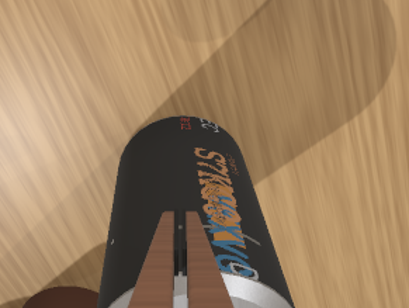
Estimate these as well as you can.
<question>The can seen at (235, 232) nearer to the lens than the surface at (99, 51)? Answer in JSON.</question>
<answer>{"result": true}</answer>
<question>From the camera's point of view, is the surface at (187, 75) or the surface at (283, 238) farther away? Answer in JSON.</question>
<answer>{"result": "surface at (283, 238)"}</answer>
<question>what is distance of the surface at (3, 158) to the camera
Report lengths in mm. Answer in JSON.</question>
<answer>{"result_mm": 235}</answer>
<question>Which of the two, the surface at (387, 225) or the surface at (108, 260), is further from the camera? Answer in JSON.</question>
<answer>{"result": "surface at (387, 225)"}</answer>
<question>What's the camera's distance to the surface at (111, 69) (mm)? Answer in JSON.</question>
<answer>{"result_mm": 220}</answer>
